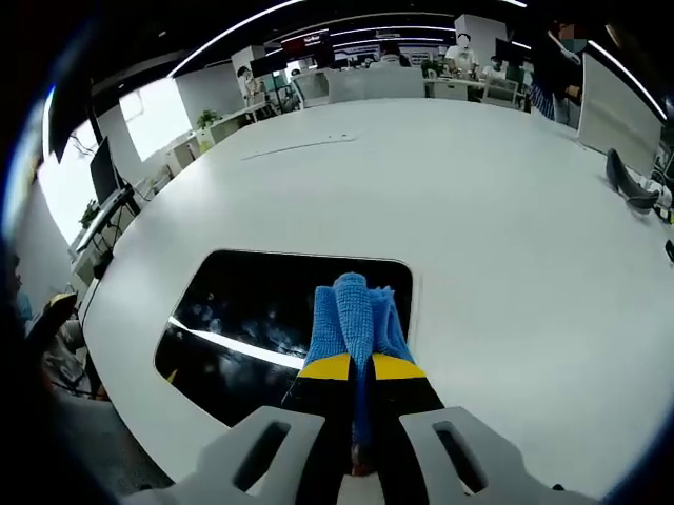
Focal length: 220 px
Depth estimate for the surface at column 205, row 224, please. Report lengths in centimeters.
29.2 centimeters

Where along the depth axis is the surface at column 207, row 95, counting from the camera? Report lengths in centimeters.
346.7 centimeters

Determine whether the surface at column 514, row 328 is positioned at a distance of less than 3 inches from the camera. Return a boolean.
false

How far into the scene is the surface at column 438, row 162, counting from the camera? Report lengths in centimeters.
29.3 centimeters

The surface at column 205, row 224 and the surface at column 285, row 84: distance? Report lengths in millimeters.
4082 millimeters

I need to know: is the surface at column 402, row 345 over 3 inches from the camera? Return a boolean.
true

